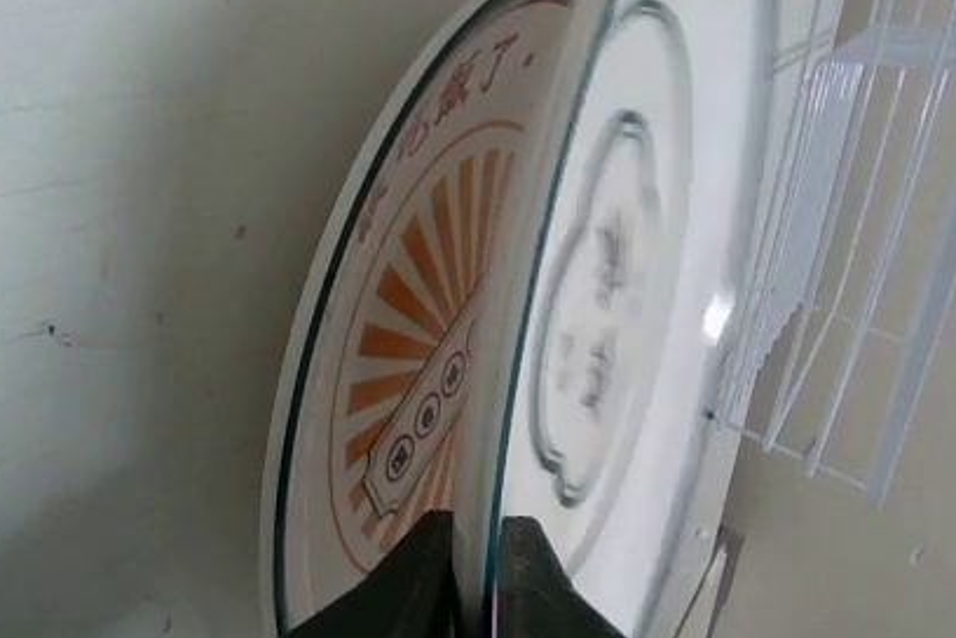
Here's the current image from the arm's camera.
Determine if the orange-patterned plate seen at [376, 369] is positioned left of the end effector. Answer yes or no. yes
distance camera the orange-patterned plate seen at [376, 369]
Round it. 7 inches
